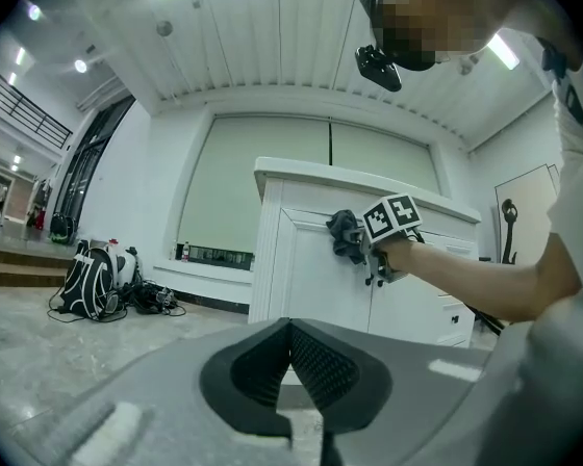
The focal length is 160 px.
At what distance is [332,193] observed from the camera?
436 millimetres

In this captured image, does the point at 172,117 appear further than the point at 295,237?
Yes

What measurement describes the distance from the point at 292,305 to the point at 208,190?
1759 millimetres

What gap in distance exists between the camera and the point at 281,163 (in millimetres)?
407

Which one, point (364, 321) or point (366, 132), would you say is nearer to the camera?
point (364, 321)

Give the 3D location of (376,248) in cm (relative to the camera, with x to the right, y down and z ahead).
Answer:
(16.6, 2.8, 28.6)

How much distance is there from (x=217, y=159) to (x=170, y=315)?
1.770 meters

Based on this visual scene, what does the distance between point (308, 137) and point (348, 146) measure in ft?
1.691

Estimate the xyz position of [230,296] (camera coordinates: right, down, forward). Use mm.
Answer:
(-566, 594, 1332)

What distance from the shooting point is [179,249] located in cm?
152.9

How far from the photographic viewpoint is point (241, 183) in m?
1.697

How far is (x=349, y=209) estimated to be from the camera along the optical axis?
43.2cm

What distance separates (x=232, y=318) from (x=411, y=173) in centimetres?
274.3

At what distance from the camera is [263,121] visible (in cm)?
190.5

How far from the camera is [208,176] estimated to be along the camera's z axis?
1716 millimetres

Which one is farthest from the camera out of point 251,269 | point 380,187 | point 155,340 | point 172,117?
point 172,117

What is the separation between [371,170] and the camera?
178.1cm

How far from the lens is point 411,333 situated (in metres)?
0.378

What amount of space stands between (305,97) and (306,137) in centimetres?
57.2

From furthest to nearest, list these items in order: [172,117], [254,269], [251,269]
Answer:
1. [172,117]
2. [251,269]
3. [254,269]

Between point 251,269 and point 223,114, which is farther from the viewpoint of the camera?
point 223,114

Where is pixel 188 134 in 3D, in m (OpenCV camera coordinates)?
(-1.323, -1.315, 1.658)

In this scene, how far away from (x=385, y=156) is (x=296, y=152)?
3.938ft
